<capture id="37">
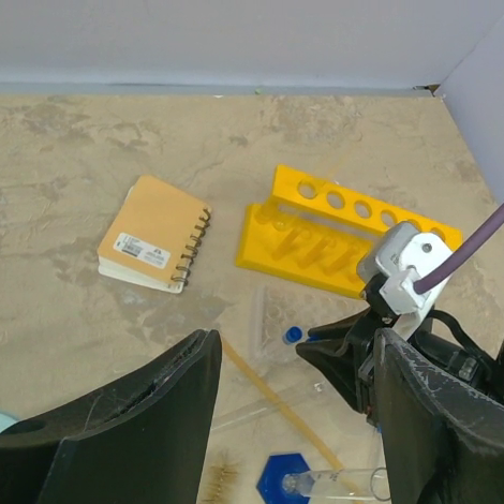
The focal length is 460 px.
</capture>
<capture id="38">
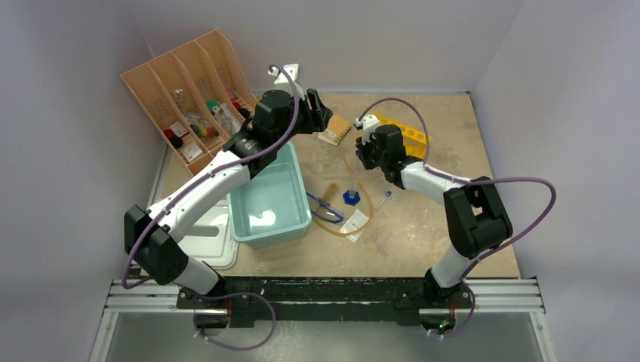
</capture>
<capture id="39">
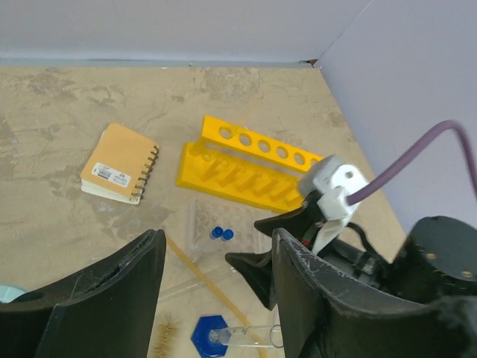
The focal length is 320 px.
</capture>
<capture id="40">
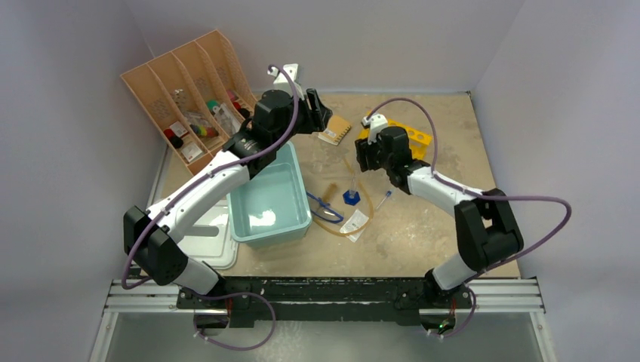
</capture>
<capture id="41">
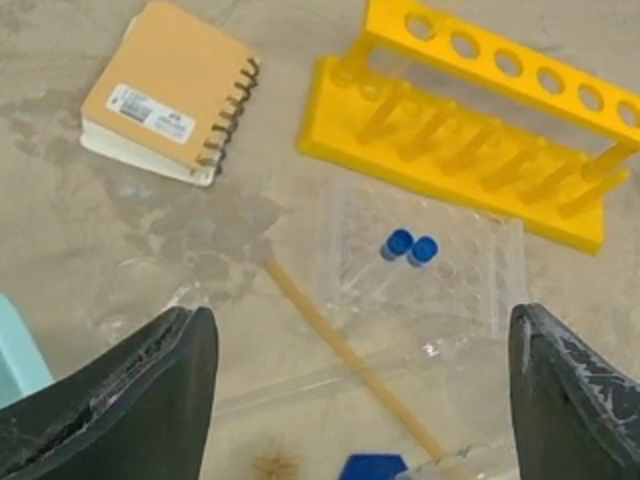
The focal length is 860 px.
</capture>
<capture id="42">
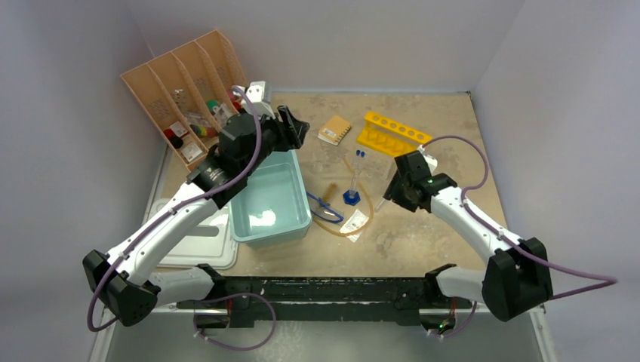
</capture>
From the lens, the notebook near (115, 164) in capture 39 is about 45.4 cm away.
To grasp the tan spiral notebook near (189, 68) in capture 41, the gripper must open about 8.5 cm.
